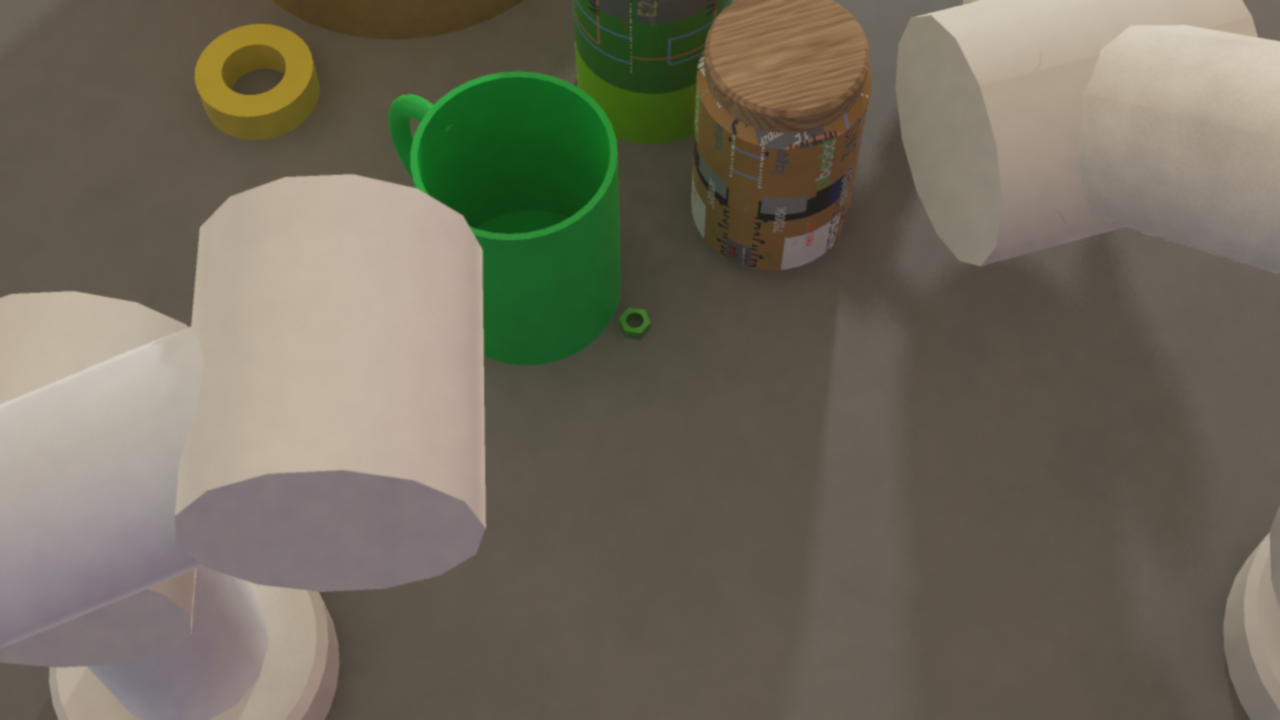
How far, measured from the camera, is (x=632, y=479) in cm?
72.8

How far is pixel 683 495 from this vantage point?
2.376ft

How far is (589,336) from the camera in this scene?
0.755 m

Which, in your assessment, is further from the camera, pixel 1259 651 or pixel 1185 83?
pixel 1259 651

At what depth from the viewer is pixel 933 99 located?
63.8 centimetres

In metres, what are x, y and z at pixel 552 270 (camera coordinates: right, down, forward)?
(-0.037, -0.038, 0.690)

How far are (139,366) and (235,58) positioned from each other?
40.7cm

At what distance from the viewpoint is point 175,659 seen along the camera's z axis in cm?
58.3

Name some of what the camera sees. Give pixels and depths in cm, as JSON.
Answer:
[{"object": "nut", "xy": [631, 316], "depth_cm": 76.4}]

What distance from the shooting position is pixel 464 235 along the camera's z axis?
480 millimetres

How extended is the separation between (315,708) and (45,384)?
0.217 meters

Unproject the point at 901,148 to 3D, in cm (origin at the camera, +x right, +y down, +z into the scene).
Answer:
(13.0, -10.5, 81.5)

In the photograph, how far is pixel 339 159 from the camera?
0.813m

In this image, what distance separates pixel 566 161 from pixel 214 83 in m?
0.193

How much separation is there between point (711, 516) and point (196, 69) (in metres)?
0.344

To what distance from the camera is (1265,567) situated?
669 millimetres

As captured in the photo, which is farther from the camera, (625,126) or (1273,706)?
(625,126)

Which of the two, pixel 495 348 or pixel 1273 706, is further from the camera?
pixel 495 348
